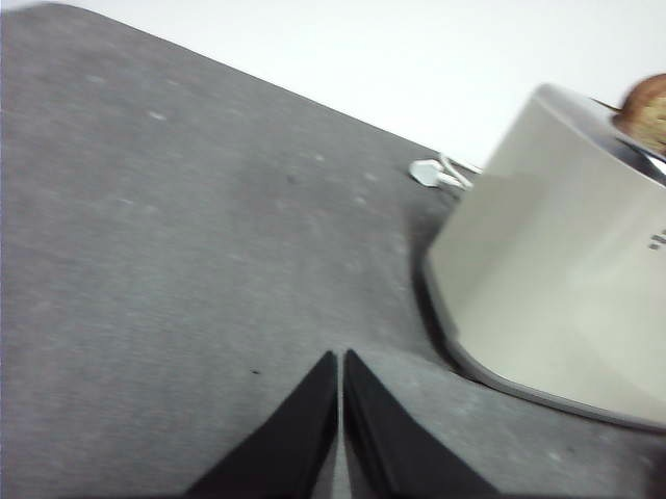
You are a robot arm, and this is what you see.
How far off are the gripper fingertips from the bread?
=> Distance from the claw tips to the bread is estimated at 30.3 cm.
